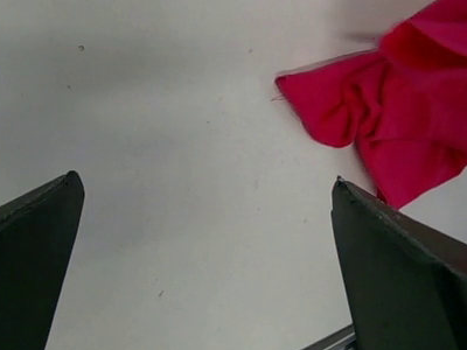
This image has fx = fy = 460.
Q: Quick one: fingertip distance to the red cloth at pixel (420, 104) in centimetres? Roughly is fine. Say it as you would aloud.
A: thirty-three centimetres
